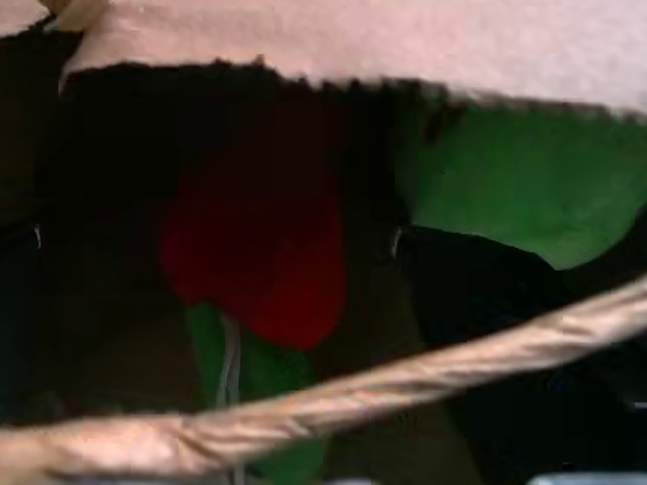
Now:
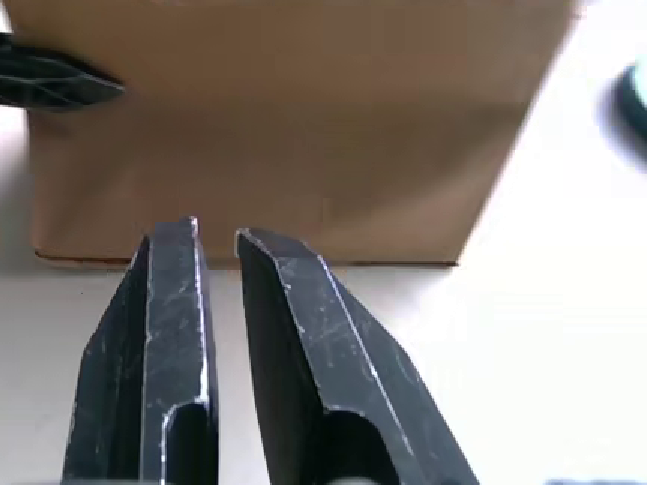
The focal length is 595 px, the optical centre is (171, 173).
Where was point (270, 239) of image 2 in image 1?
on the gripper
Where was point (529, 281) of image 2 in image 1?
out of view
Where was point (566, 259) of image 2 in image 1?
out of view
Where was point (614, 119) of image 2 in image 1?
out of view
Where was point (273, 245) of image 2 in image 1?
on the gripper
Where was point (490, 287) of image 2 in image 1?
out of view
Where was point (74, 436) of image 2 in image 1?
on the gripper
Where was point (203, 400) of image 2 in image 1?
on the gripper
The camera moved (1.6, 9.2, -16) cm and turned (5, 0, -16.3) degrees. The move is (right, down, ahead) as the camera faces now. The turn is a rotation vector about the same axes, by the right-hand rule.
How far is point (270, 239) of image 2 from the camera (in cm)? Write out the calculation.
In image 1: it moves with the camera, so can't triangulate
Depth ≈ 8.8 cm
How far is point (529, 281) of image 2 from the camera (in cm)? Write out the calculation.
In image 1: out of view, so can't triangulate
Depth ≈ 28.6 cm
